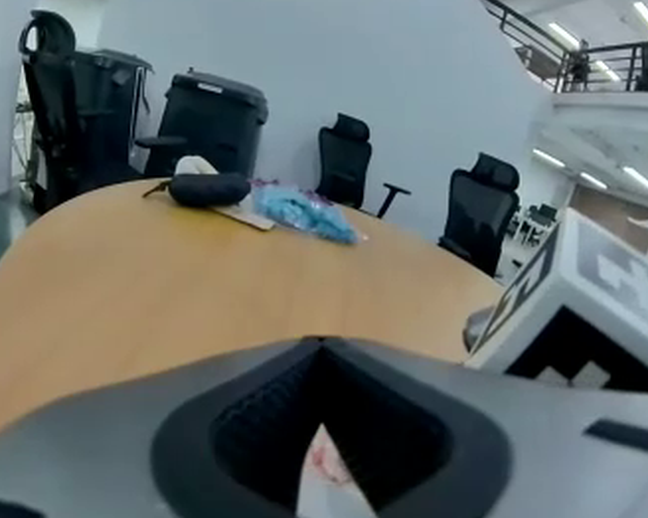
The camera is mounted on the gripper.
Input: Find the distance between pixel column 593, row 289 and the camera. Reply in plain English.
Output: I'd say 0.07 m.
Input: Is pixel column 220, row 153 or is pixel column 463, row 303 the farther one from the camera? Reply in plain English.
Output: That's pixel column 220, row 153.
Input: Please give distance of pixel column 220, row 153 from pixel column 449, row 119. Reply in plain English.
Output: approx 1.85 m
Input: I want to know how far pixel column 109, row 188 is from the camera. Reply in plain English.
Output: 0.51 m from the camera.
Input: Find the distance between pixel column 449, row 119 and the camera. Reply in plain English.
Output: Estimated at 2.17 m.
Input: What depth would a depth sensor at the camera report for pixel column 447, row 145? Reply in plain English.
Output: Roughly 2.26 m from the viewpoint.
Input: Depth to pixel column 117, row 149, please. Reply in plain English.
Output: That's 1.52 m.
